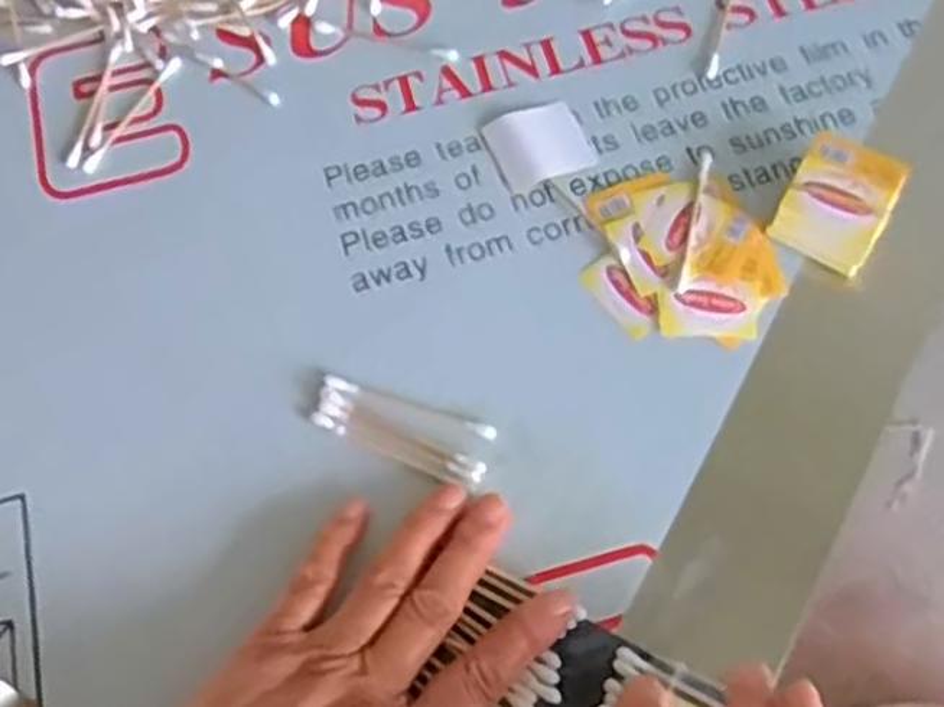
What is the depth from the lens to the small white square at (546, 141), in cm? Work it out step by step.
Edges: (495, 162), (582, 128)
True size parallel to the image plane ≈ 4.3 cm
Apparent size = √((582 - 495)² + (162 - 128)²) = 93 px
Focal length ≈ 1010 px
Depth = focal length · true size / apparent size = 1010 · 4.3 / 93 = 46.7 cm
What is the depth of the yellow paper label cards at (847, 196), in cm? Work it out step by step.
Edges: (868, 147), (810, 259)
True size parallel to the image plane ≈ 5.4 cm
Apparent size = √((868 - 810)² + (259 - 147)²) = 126 px
Depth = focal length · true size / apparent size = 1010 · 5.4 / 126 = 43.3 cm
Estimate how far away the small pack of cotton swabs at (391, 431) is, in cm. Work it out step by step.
Edges: (314, 394), (490, 456)
True size parallel to the image plane ≈ 7.5 cm
Apparent size = √((490 - 314)² + (456 - 394)²) = 187 px
Depth = focal length · true size / apparent size = 1010 · 7.5 / 187 = 40.5 cm
